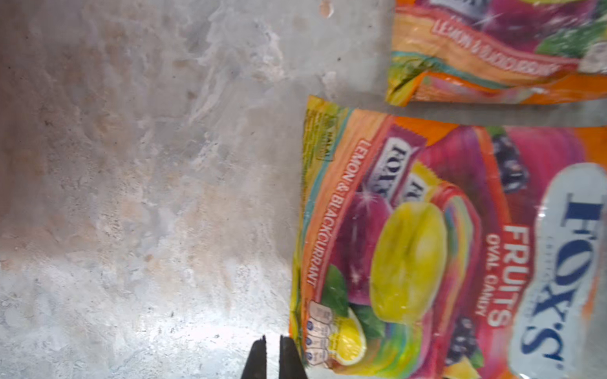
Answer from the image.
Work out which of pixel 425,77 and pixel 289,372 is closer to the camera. pixel 289,372
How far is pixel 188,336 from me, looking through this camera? Around 15 cm.
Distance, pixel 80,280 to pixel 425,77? Close to 22 cm.
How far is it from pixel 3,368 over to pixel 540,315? They're about 31 cm apart.
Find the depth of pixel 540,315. Its depth is about 13 cm.
